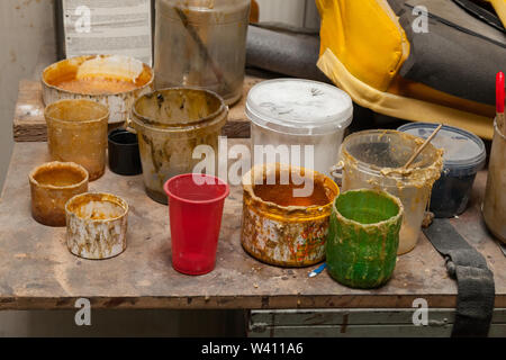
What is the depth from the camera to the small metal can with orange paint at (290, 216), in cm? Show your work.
Edge pixels: (290, 166), (290, 267)
Actual size across the line of sight ≈ 11.1 cm
Size in the image = 267 - 166 = 101 px
Focal length ≈ 1120 px
Depth = focal length * actual size / size in the image = 1120 * 11.1 / 101 = 123.1 cm
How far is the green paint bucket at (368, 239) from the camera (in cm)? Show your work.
Edge pixels: (364, 188), (364, 289)
Actual size across the line of sight ≈ 10.8 cm
Size in the image = 289 - 188 = 101 px
Depth = focal length * actual size / size in the image = 1120 * 10.8 / 101 = 119.8 cm
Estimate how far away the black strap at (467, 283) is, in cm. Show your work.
Edge pixels: (447, 219), (478, 337)
Actual size across the line of sight ≈ 13.4 cm
Size in the image = sqrt((478 - 447)^2 + (337 - 219)^2) = 122 px
Depth = focal length * actual size / size in the image = 1120 * 13.4 / 122 = 123.0 cm
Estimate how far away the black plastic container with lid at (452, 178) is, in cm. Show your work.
Edge pixels: (443, 125), (443, 218)
Actual size across the line of sight ≈ 11.1 cm
Size in the image = 218 - 125 = 93 px
Depth = focal length * actual size / size in the image = 1120 * 11.1 / 93 = 133.7 cm
